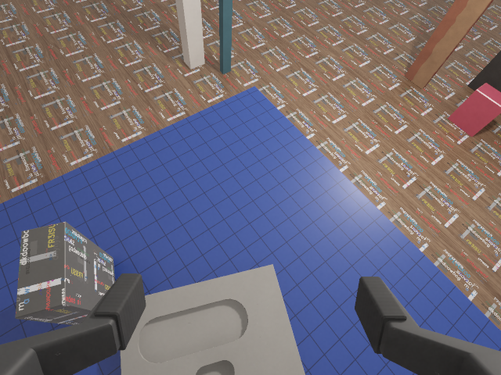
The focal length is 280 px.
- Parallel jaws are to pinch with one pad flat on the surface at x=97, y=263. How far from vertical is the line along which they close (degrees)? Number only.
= 90
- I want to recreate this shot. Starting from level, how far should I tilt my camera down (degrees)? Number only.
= 61
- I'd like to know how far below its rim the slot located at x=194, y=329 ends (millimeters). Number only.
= 6
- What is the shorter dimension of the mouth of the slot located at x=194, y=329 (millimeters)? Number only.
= 52
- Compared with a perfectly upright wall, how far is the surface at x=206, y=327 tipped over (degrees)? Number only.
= 90
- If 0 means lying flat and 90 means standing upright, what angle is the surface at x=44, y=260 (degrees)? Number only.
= 0
